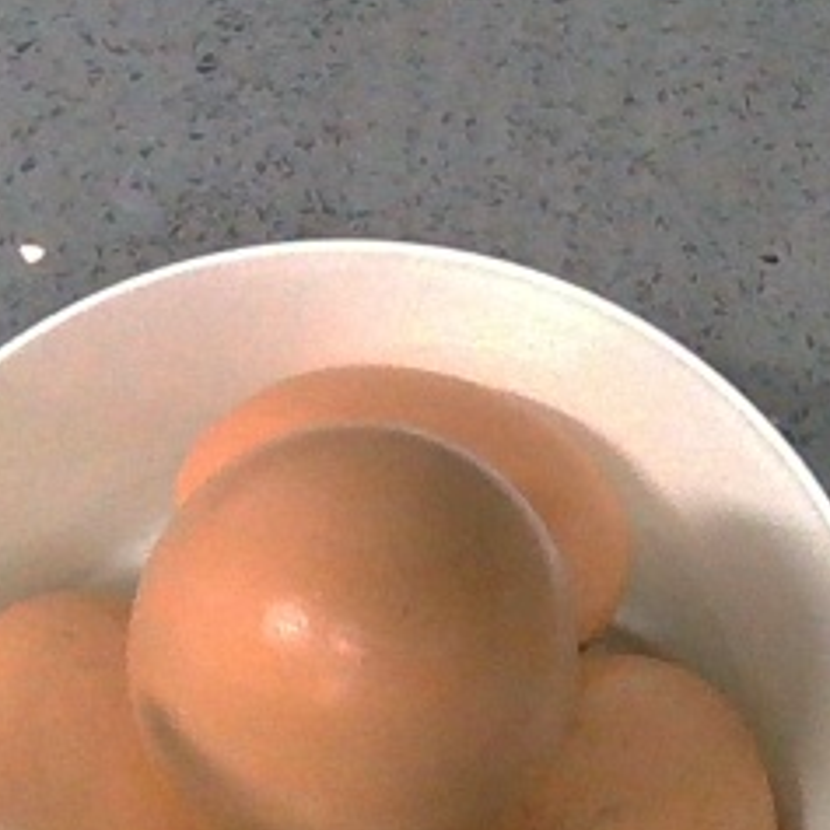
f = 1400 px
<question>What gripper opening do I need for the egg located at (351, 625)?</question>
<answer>It's about 3.8 cm across.</answer>
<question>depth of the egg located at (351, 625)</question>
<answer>I'd estimate 11.2 cm.</answer>
